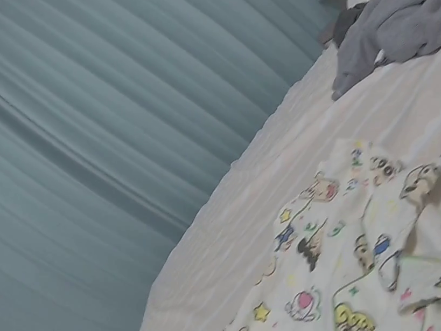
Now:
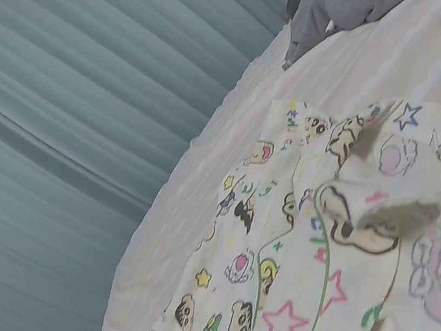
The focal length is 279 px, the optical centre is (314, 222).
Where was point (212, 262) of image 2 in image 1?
[271, 296]
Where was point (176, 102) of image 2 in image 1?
[215, 124]
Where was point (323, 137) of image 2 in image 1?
[396, 182]
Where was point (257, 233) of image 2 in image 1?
[325, 273]
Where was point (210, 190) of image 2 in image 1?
[260, 218]
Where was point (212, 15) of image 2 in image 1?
[250, 40]
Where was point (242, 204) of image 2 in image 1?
[305, 241]
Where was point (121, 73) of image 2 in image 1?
[162, 95]
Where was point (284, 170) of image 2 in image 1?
[352, 211]
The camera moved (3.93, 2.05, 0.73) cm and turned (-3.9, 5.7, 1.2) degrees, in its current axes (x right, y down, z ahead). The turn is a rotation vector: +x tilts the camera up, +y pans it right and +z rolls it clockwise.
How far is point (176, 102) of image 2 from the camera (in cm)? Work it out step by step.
Match in image 1: (215, 124)
Lens distortion: too large to triangulate
Depth ≈ 128.3 cm
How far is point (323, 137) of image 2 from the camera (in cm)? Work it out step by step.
Match in image 1: (396, 182)
Lens distortion: small
With the camera's turn undone = (396, 182) rotated by (3.9, -5.7, -1.2) degrees = (366, 162)
Parallax in x = 366 - 323 = 43 px
Pixels from centre = 366 - 314 = 52 px
Depth = (focal length · move right - pixels from centre · move ahead) / parallax = (279 · 3.93 - 52 · 0.73) / 43 = (1096.47 - 37.96) / 43 = 1058.51 / 43 = 24.6 cm
